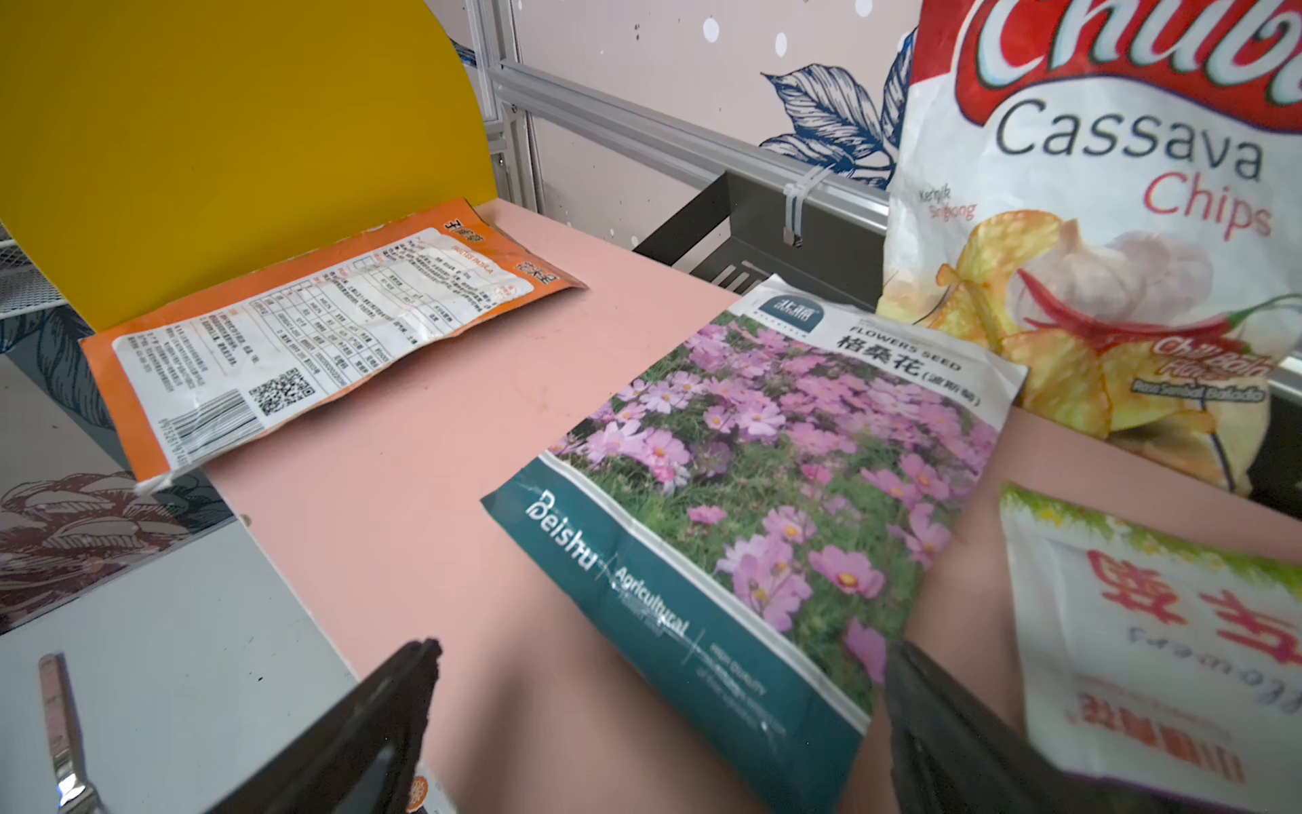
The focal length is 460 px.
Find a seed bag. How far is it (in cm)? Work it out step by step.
Location: (739, 515)
Edges: (562, 437), (915, 595)
Apparent span = sqrt((915 - 562)^2 + (595 - 437)^2) = 387 px
True span: about 11.2 cm
Distance from the camera = focal length * true span / apparent span = 460 * 11.2 / 387 = 13.3 cm
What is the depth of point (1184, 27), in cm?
15.8
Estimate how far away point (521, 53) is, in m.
0.552
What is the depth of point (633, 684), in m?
0.107
